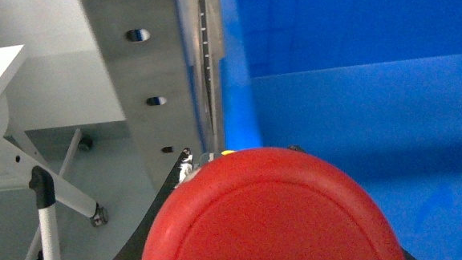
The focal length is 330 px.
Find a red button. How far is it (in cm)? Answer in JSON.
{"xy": [265, 215], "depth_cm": 6.5}
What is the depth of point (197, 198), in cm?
6.7
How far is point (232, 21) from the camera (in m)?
0.263
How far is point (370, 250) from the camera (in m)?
0.064
